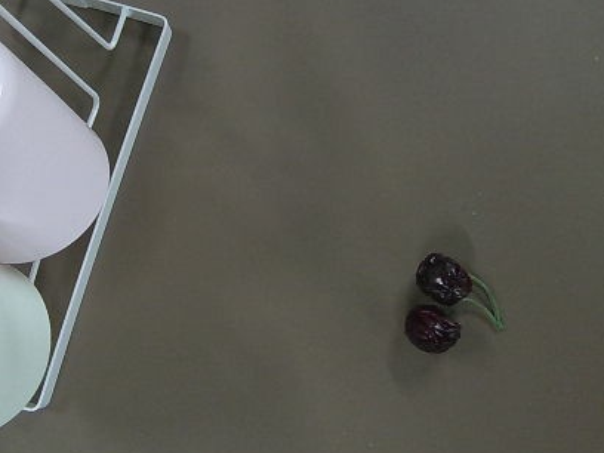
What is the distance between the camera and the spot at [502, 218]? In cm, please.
38.1 cm
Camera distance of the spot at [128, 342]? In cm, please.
36.9 cm
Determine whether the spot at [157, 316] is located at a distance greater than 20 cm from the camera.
yes
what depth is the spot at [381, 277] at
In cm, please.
37.6 cm
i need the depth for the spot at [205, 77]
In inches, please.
15.4 in
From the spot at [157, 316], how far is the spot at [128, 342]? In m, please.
0.021 m
